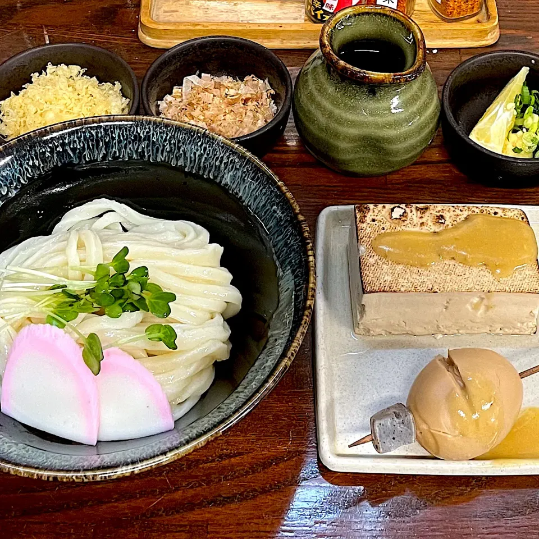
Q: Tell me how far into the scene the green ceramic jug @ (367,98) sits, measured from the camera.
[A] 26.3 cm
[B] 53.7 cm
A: B
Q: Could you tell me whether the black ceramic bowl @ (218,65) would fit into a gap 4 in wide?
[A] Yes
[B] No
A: A
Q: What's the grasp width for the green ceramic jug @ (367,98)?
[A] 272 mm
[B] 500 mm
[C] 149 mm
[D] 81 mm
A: D
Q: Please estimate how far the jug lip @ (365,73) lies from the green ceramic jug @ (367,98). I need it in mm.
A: 22 mm
